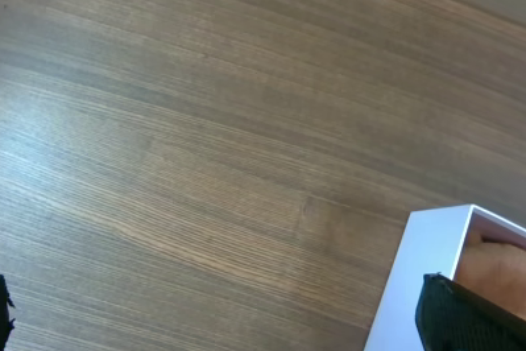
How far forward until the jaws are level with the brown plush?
19.6 centimetres
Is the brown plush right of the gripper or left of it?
right
